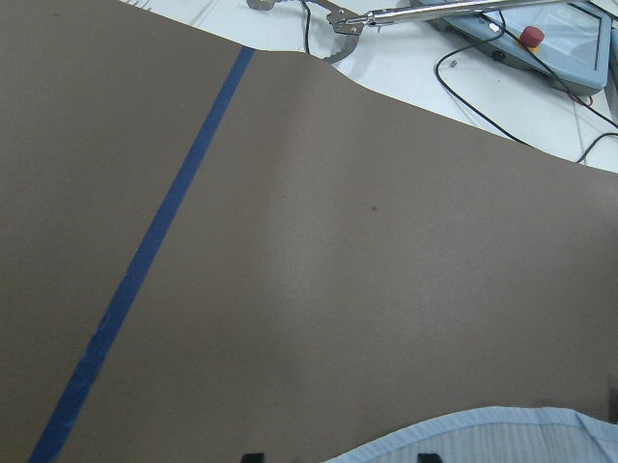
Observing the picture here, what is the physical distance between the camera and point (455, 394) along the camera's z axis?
24.3 cm

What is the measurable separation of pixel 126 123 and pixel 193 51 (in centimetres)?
8.9

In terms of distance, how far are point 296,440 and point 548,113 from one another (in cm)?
56.4

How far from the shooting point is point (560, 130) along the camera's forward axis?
1.907ft

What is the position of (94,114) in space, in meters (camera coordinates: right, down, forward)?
(-0.135, -0.075, 0.282)

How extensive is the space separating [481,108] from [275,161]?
375mm

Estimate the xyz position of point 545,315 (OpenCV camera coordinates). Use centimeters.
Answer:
(15.0, 5.2, 28.5)

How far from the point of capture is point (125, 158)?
270 mm

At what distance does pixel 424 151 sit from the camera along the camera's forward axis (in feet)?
1.113

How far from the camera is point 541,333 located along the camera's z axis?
278 mm

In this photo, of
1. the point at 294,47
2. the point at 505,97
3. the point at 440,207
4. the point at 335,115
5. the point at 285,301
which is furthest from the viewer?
the point at 505,97

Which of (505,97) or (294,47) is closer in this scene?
(294,47)

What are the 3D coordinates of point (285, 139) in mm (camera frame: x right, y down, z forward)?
(-17, -66, 311)

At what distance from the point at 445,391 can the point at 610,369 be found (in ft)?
0.384

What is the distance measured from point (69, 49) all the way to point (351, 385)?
0.286 meters

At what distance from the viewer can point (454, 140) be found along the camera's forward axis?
0.354 metres

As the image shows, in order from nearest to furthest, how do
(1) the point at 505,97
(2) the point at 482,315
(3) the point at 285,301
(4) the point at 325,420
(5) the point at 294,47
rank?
1. (4) the point at 325,420
2. (3) the point at 285,301
3. (2) the point at 482,315
4. (5) the point at 294,47
5. (1) the point at 505,97

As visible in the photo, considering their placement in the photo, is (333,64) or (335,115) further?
(333,64)

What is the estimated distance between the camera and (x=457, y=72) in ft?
1.942

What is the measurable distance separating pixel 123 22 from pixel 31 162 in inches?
5.60

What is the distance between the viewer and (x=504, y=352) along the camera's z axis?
264 millimetres

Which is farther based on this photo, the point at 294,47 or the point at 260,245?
the point at 294,47

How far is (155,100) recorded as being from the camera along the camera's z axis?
30.0 centimetres
